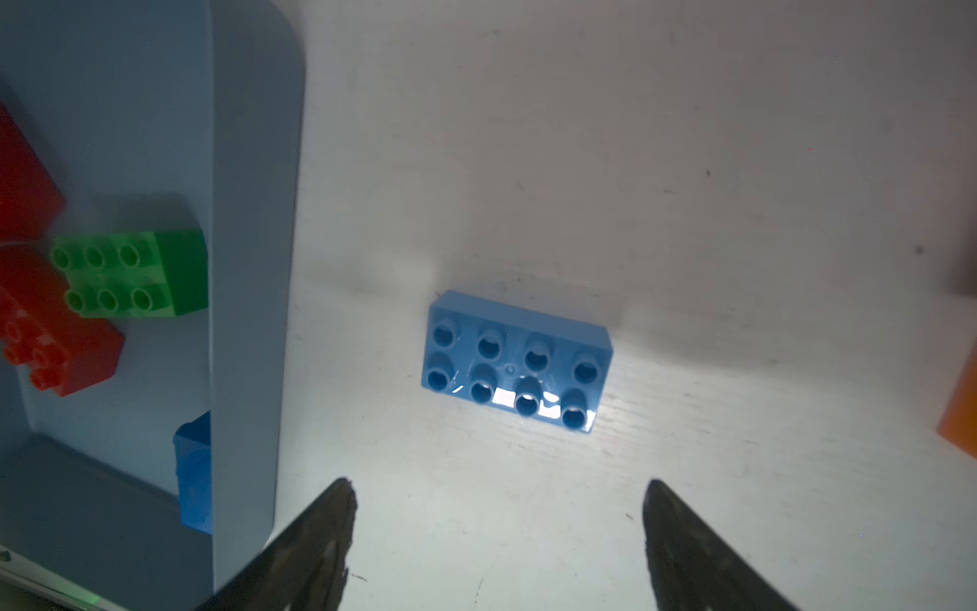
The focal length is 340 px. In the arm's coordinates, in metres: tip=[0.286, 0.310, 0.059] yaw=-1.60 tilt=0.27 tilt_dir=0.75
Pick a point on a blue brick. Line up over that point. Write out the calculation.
Blue brick: at (513, 359)
Where the gripper would land: (515, 399)
Error right in the image ≈ 0.001 m
Error up in the image ≈ 0.028 m
Image right, in the arm's axes = (cos(yaw), sin(yaw)) = (cos(-1.60), sin(-1.60)) = (-0.029, -1.000)
Image up, in the arm's axes = (-sin(yaw), cos(yaw)) = (1.000, -0.029)
Move = error right × image right + error up × image up = 0.001 × (-0.029, -1.000) + 0.028 × (1.000, -0.029) = (0.028, -0.002) m
Target = tip + move = (0.286, 0.310) + (0.028, -0.002) = (0.314, 0.308) m
Distance to move = √(0.028² + (-0.002)²) = 0.028 m
Lined up before the move (within 0.02 m)? 0.028 ≥ 0.02, so no
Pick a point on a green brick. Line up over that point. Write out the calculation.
Green brick: at (134, 274)
Where the gripper would land: (515, 399)
Error right in the image ≈ -0.153 m
Error up in the image ≈ 0.047 m
Image right, in the arm's axes = (cos(yaw), sin(yaw)) = (cos(-1.60), sin(-1.60)) = (-0.029, -1.000)
Image up, in the arm's axes = (-sin(yaw), cos(yaw)) = (1.000, -0.029)
Move = error right × image right + error up × image up = -0.153 × (-0.029, -1.000) + 0.047 × (1.000, -0.029) = (0.051, 0.152) m
Target = tip + move = (0.286, 0.310) + (0.051, 0.152) = (0.337, 0.462) m
Distance to move = √(0.051² + 0.152²) = 0.160 m
Lined up before the move (within 0.02 m)? 0.160 ≥ 0.02, so no
